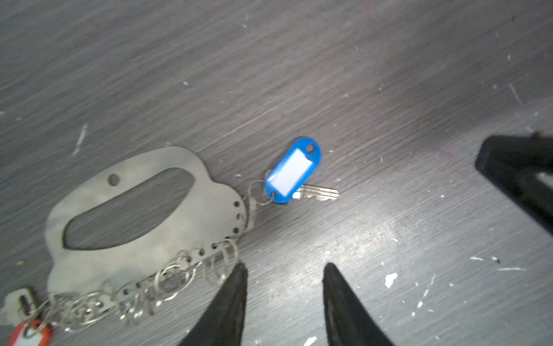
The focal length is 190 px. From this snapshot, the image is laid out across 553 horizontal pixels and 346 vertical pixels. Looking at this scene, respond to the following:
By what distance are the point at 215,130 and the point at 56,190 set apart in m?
0.120

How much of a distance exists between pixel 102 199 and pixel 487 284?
28.7 centimetres

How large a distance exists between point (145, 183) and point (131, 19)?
4.25 inches

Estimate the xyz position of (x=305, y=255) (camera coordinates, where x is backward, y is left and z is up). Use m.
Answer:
(-0.141, -0.016, -0.061)

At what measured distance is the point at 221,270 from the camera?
0.140 metres

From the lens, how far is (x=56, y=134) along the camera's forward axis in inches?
5.37

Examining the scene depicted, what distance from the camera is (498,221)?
0.141 m

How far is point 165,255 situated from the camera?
5.47 inches

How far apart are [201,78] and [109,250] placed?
133 millimetres

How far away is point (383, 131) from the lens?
0.456 feet

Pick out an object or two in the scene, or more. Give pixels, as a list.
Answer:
- red tag (29,334)
- keyring (209,210)

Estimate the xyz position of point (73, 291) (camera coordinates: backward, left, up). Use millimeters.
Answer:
(-139, 151, -85)

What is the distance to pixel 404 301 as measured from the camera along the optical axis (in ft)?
0.467

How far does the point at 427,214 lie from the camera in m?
0.141

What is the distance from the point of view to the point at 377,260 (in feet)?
0.463
